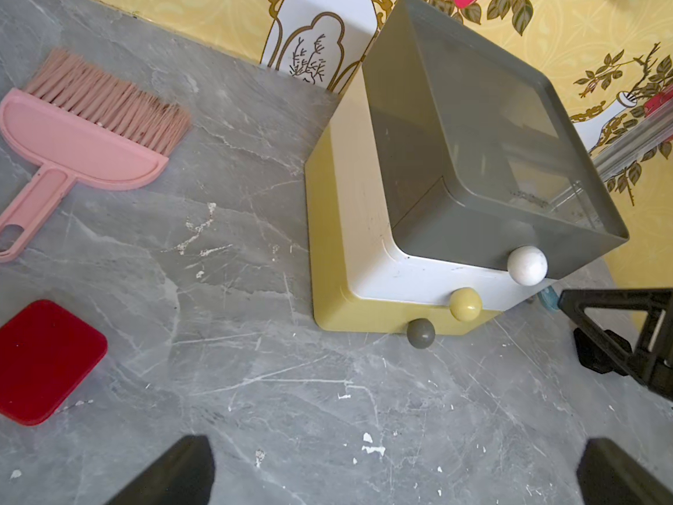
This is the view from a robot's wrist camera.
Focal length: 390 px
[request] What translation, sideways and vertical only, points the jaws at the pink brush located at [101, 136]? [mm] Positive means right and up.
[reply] (-255, 8)
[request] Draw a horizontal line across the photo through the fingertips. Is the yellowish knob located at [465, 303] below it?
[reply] no
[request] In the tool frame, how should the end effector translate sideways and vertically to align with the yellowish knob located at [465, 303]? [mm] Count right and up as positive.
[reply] (67, -115)
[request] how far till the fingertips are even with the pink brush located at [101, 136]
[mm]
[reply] 284
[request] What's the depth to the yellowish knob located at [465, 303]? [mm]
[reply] 344
